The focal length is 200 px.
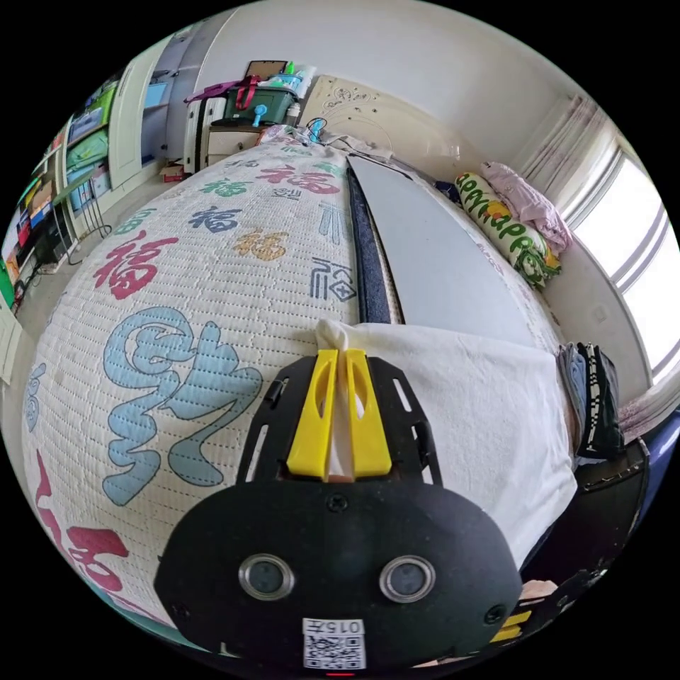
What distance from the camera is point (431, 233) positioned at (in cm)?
47.9

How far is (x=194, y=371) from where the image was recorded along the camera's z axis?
0.509 feet

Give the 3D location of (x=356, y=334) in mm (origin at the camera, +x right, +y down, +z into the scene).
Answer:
(17, -14, 217)

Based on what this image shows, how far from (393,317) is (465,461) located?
20.3cm

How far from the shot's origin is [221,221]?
0.848 feet

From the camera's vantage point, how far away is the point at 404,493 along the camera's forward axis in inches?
1.86

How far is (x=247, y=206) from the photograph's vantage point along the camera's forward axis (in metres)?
0.299

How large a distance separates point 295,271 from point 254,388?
6.25 inches

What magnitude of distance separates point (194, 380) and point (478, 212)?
1.948 metres

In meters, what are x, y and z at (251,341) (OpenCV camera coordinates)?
(-0.090, -0.006, 0.188)

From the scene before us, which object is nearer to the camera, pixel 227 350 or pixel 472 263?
pixel 227 350

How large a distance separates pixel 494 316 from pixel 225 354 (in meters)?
0.509

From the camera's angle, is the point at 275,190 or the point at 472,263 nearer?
the point at 275,190

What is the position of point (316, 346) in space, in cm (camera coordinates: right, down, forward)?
(-2.7, -0.1, 21.0)

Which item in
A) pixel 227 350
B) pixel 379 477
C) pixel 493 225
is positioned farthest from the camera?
pixel 493 225

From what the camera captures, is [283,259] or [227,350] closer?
[227,350]

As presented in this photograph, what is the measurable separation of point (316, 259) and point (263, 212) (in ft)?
0.538

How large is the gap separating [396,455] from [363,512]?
0.084ft

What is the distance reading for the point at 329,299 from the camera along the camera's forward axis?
0.244m

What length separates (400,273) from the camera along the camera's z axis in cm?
30.4

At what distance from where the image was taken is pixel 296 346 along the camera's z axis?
202 millimetres

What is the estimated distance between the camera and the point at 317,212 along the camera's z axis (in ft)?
1.153

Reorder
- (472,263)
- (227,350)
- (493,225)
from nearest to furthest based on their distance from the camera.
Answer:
(227,350) < (472,263) < (493,225)
